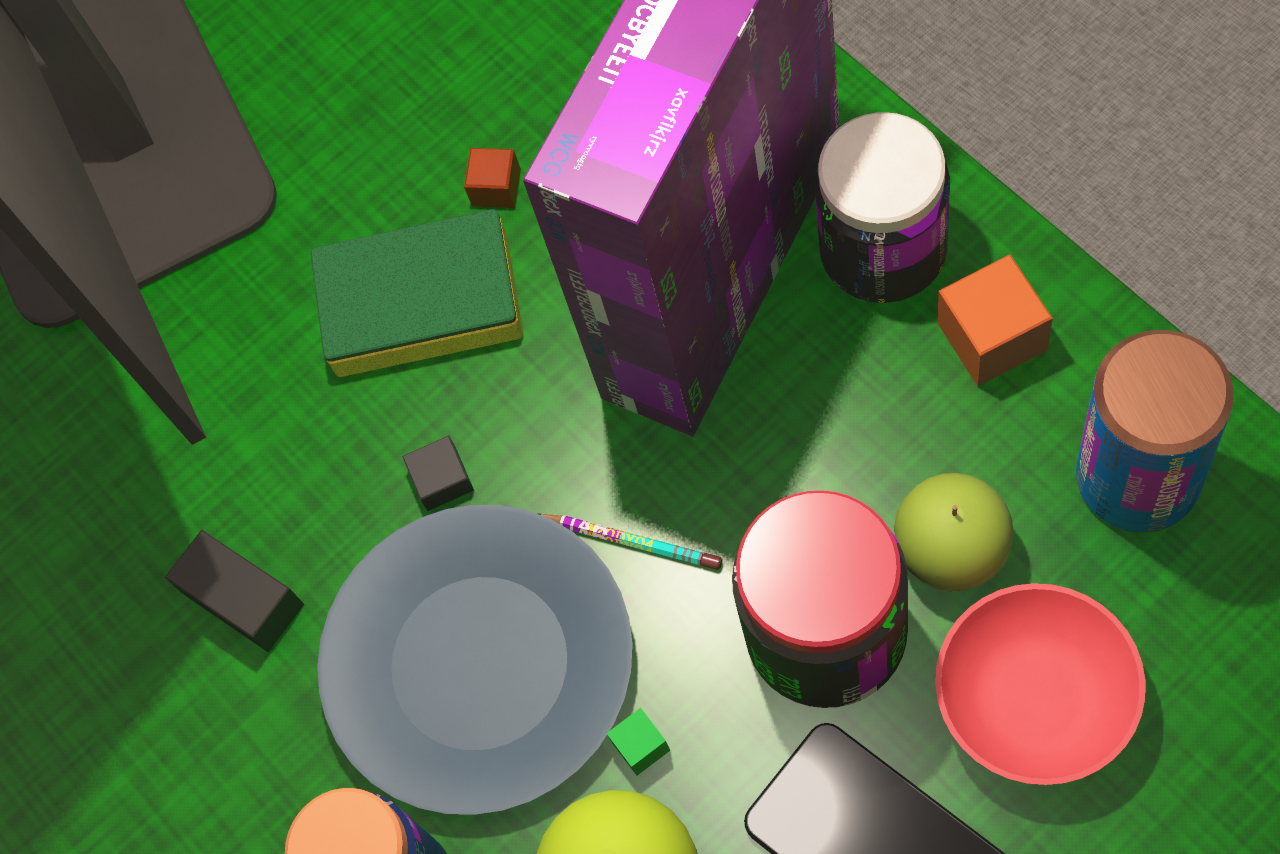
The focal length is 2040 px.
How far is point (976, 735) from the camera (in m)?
1.04
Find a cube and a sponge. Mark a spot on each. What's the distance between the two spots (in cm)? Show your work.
Cube: pixel (638, 741), depth ≈ 105.1 cm
Sponge: pixel (415, 293), depth ≈ 115.7 cm
Offset in the image plane ≈ 27.0 cm
Depth offset = 115.7 - 105.1 = 10.6 cm
Straight-line distance = sqrt(offset in the image plane^2 + depth offset^2) = sqrt(27.0^2 + 10.6^2) = 29.0 cm
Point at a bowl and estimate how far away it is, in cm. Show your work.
Pixel: (1040, 684)
Opposite edges: (936, 684), (1144, 684)
Size in pixels = 1144 - 936 = 208 px
Physical size ≈ 10.4 cm
Distance = focal length * physical size / size in pixels = 2040 * 10.4 / 208 = 102.0 cm
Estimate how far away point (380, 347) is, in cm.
114.8
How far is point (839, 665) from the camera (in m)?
0.99
